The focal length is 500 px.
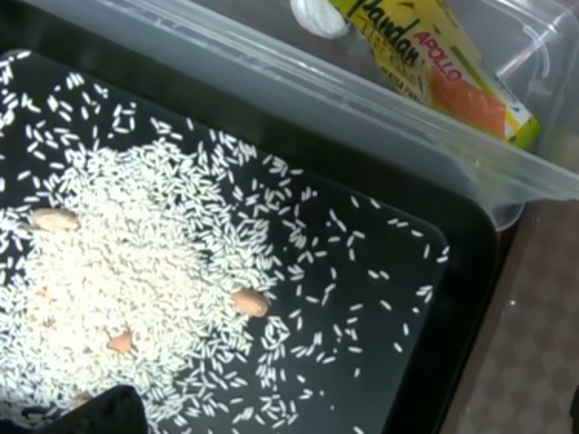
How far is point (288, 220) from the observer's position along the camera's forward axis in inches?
10.31

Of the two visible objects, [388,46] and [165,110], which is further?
[165,110]

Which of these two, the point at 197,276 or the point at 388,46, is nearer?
the point at 388,46

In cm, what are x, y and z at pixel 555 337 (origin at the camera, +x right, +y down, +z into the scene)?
(14.8, 6.7, 26.0)

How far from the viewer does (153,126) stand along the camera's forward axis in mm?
265

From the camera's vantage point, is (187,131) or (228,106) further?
(187,131)

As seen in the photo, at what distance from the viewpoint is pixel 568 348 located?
26.0 cm

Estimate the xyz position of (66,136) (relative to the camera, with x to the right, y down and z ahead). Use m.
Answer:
(-0.108, -0.040, 0.263)

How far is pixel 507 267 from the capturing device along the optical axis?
0.263 m

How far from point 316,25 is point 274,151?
0.218 feet

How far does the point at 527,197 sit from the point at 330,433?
15.2 centimetres

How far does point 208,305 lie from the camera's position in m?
0.256

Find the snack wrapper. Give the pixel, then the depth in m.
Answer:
(438, 48), 0.242 m

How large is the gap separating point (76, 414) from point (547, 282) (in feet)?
0.831

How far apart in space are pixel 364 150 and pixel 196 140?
90 millimetres

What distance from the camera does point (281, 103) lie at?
21.2 centimetres

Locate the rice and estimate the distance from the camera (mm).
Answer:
(114, 263), 257 mm

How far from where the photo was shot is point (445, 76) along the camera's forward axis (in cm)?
25.1

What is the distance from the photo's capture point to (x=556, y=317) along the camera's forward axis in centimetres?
26.1

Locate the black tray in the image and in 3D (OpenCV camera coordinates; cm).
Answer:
(468, 317), at (9.0, 5.1, 24.1)
